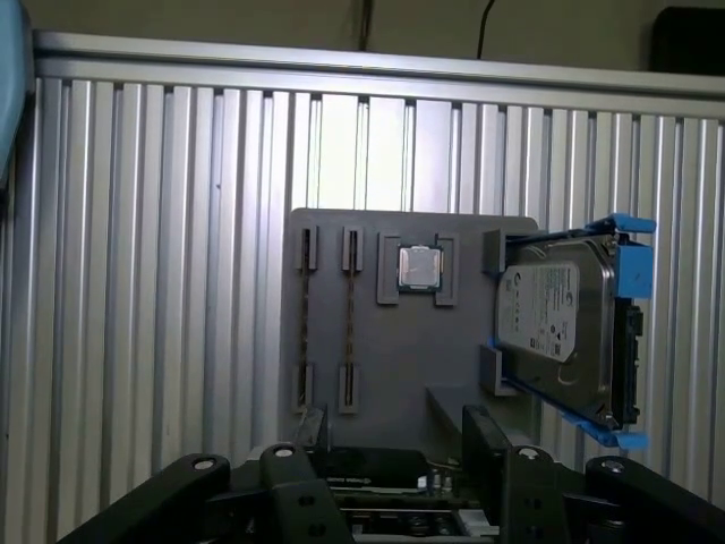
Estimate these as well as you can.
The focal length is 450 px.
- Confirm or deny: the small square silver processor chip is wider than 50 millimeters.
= No
